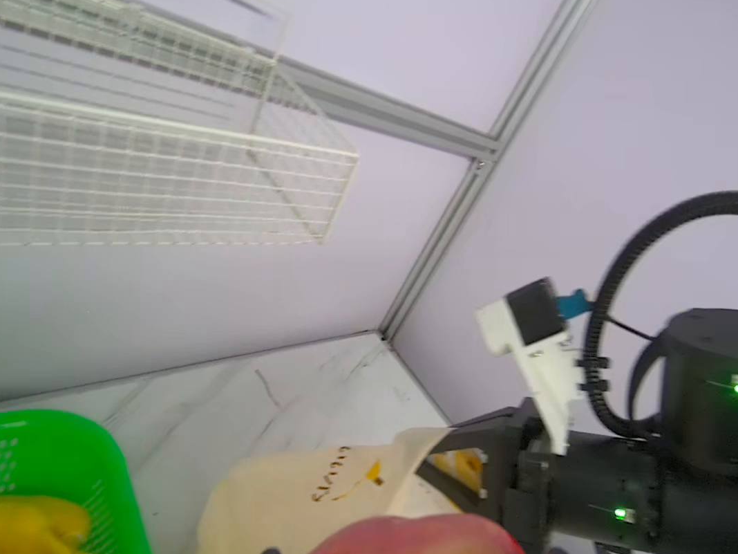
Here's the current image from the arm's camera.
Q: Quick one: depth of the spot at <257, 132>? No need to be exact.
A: It's about 49 centimeters away.
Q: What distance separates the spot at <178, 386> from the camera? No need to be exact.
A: Its depth is about 63 centimeters.
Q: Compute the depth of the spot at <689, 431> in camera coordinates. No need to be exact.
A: About 21 centimeters.
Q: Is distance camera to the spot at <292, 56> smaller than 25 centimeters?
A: Nope.
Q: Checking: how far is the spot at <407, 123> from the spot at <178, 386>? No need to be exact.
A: Roughly 43 centimeters in a straight line.
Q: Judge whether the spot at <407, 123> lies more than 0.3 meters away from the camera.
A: Yep.
